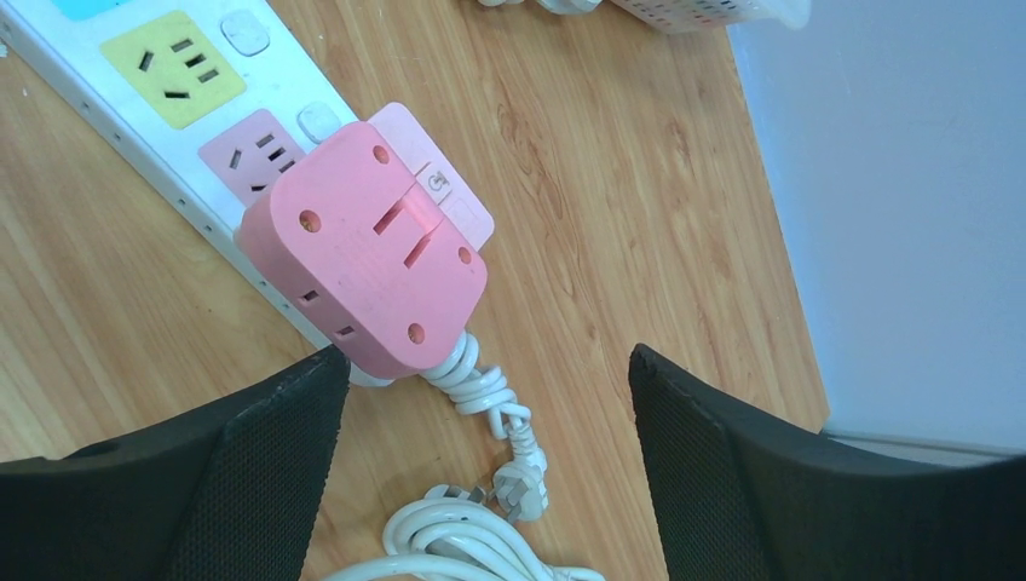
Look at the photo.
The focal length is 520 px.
<question>What is the camera-relative position of the pink plug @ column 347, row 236, in m, with the axes x forward, y left, z up?</question>
<answer>(0.135, 0.042, 0.013)</answer>
<question>Hey, could you tell me where the white power strip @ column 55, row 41 sits relative to the gripper camera? Give me x, y, z in m, with the axes defined as x forward, y left, z up.</question>
<answer>(0.165, 0.145, 0.078)</answer>
